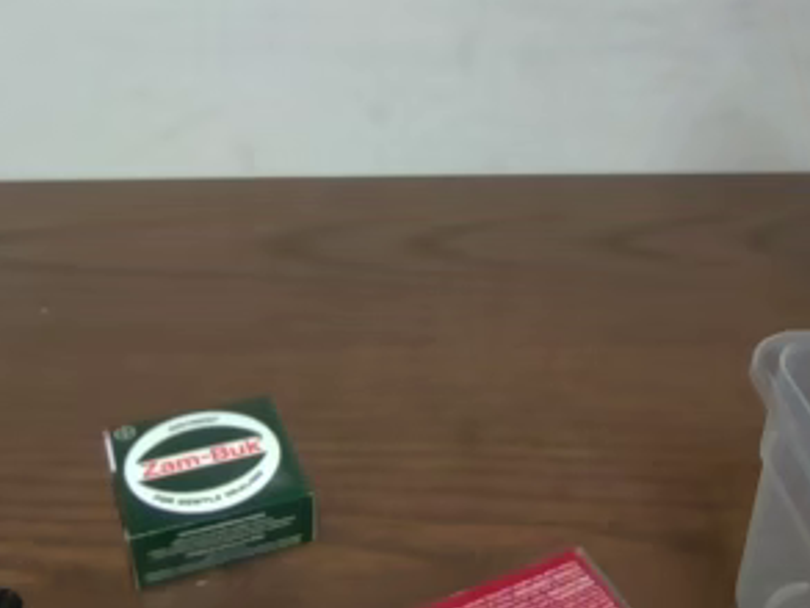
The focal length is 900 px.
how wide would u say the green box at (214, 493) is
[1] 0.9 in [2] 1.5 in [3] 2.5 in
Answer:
3
